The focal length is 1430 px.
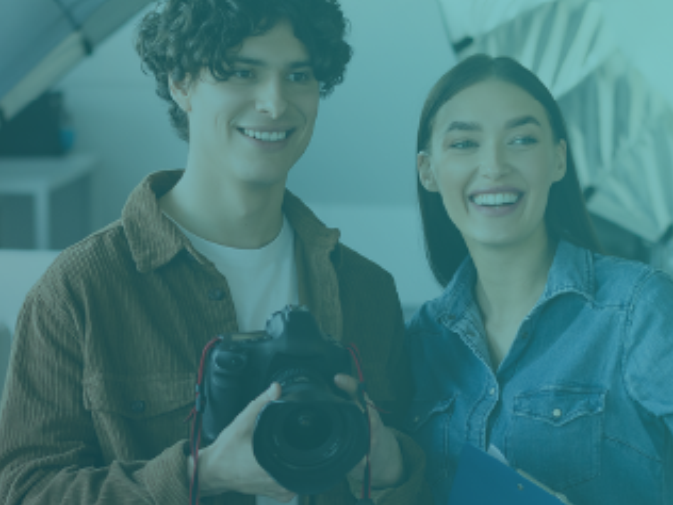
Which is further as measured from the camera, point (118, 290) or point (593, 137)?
point (593, 137)

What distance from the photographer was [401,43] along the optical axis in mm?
7976

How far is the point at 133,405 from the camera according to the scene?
117 centimetres

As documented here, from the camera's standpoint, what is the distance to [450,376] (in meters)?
1.35

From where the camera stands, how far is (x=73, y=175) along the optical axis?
22.2 ft

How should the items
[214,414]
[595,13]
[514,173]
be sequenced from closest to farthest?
1. [214,414]
2. [514,173]
3. [595,13]

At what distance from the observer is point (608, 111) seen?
2.23 meters

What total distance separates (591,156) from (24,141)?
205 inches

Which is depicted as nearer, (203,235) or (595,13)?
(203,235)

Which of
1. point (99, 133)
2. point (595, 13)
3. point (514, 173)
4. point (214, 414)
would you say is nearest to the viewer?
point (214, 414)

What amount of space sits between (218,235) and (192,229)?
2cm

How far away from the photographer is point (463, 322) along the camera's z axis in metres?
1.34

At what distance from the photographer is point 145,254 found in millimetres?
1183

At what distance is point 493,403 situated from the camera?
130 centimetres

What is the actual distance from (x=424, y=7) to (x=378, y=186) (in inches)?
39.7

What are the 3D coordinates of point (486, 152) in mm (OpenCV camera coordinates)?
(135, -90, 1313)

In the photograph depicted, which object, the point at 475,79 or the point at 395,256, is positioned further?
the point at 395,256

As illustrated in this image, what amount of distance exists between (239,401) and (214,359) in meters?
0.04

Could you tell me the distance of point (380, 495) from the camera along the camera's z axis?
48.3 inches

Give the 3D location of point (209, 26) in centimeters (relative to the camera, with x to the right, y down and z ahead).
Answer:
(-10, -18, 116)

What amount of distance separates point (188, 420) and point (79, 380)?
0.10 meters

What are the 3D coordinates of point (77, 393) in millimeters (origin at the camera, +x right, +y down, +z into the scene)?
(-210, 114, 1151)

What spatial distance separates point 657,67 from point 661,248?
33 cm
